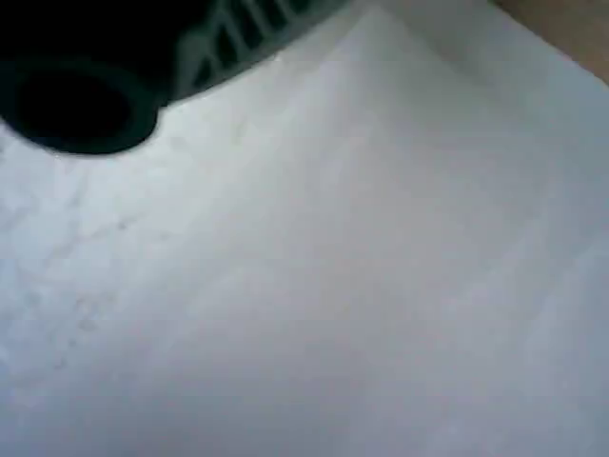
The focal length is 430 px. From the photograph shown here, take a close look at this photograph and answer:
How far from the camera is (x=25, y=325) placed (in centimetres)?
23.8

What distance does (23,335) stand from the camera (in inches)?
9.37

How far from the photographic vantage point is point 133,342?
244 mm

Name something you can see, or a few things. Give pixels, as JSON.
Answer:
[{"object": "black sleeve", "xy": [75, 109]}]
